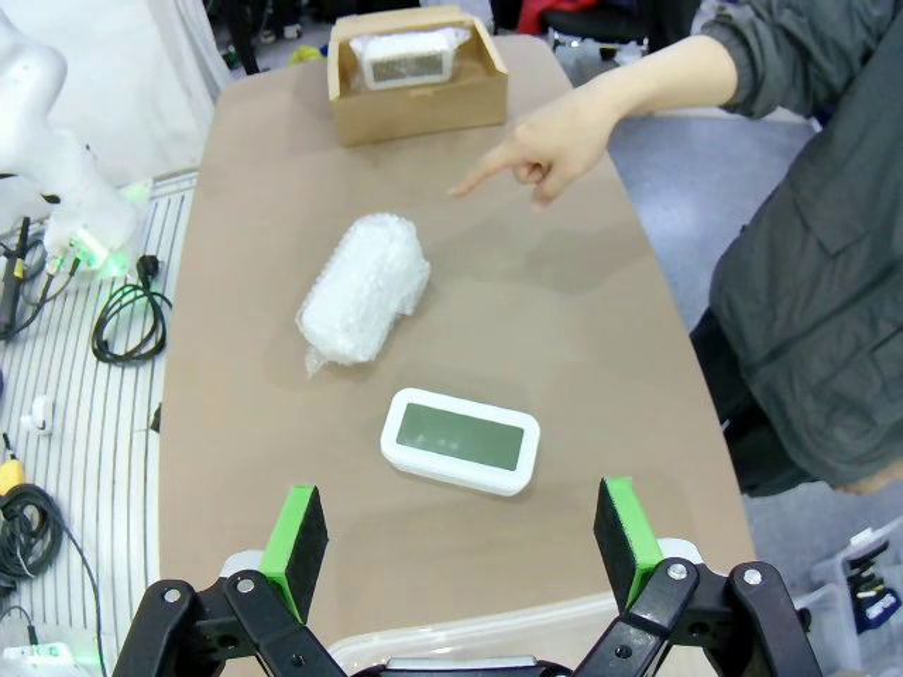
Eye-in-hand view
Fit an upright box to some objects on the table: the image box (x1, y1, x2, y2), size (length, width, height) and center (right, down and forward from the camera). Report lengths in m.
bubble wrap package: [296, 214, 430, 375]; [0.156, 0.087, 0.084]; [-0.085, -0.038, 0.518] m

